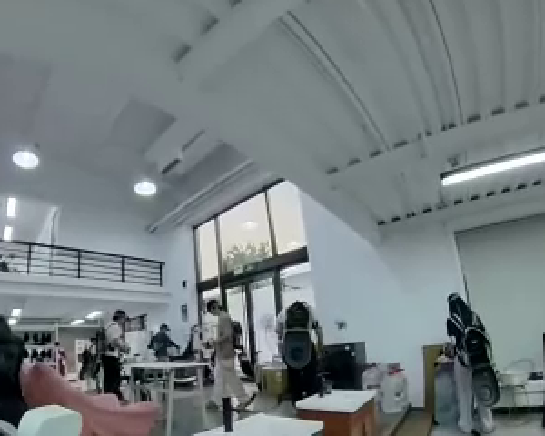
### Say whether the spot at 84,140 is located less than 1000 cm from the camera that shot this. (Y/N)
Y.

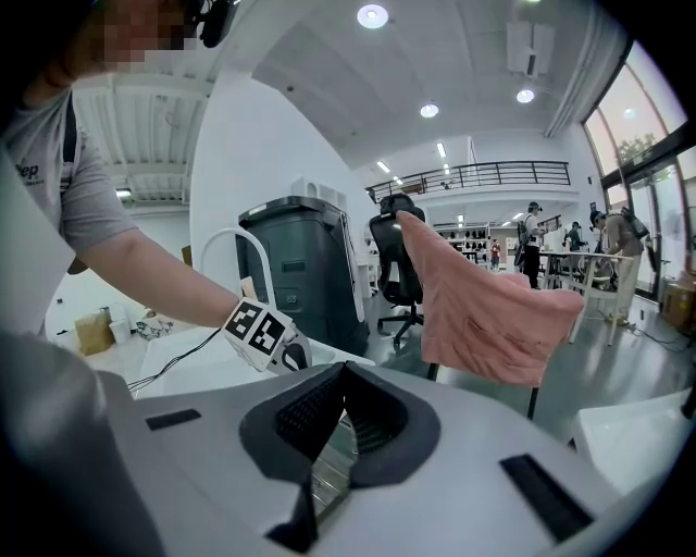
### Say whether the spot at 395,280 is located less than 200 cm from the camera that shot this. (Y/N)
Y.

